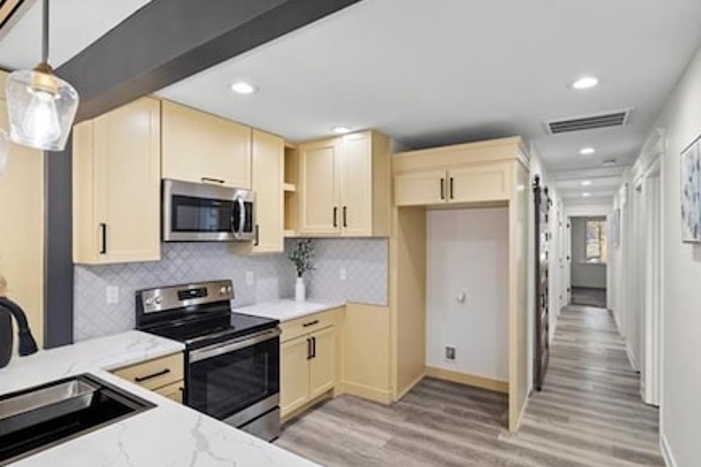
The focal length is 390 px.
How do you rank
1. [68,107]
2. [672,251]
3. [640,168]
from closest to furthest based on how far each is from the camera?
[68,107] < [672,251] < [640,168]

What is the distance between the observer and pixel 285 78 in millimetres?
2253

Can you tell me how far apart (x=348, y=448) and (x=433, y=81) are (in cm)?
255

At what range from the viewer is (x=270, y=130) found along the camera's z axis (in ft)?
10.9

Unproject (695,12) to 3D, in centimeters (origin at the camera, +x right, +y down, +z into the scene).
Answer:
(140, -89, 156)

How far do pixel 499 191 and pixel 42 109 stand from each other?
9.26ft

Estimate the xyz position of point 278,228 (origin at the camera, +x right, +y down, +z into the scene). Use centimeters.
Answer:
(-63, -4, 345)

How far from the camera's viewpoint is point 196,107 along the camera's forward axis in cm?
276

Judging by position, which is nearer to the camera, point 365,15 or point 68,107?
point 68,107

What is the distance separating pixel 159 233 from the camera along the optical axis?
257 cm

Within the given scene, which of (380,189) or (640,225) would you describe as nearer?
(380,189)

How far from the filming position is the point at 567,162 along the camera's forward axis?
4802 millimetres

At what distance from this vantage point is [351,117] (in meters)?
3.01

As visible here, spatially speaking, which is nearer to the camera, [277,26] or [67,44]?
[277,26]

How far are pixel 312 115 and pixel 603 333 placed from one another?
19.2 feet

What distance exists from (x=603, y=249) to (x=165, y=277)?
11.5 meters

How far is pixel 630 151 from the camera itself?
4103mm

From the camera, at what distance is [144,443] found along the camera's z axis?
1.18 meters

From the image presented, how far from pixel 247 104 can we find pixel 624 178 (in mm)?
5371

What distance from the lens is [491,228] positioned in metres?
3.91

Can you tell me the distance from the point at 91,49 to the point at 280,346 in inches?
86.7

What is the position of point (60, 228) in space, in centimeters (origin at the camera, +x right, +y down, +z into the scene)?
(-167, -3, 226)

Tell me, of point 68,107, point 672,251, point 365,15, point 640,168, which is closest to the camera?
point 68,107
